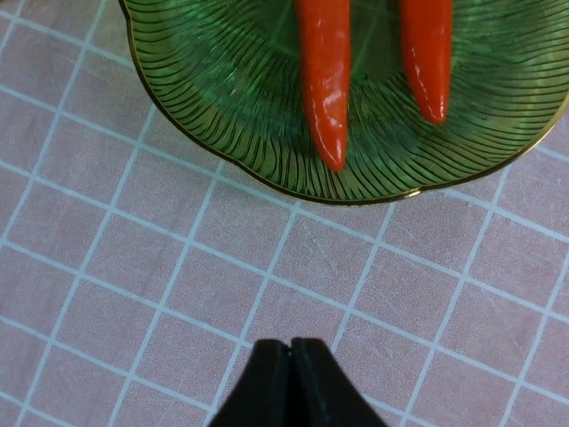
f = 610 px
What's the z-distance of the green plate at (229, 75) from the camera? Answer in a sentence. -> Seen from the camera, the green plate at (229, 75) lies at a depth of 34.3cm.
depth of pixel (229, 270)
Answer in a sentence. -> Along the camera's viewing axis, pixel (229, 270) is 34.1cm out.
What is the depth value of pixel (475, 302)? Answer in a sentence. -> The camera sees pixel (475, 302) at a depth of 33.6cm.
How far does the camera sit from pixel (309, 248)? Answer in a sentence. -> In this image, the depth of pixel (309, 248) is roughly 34.1cm.
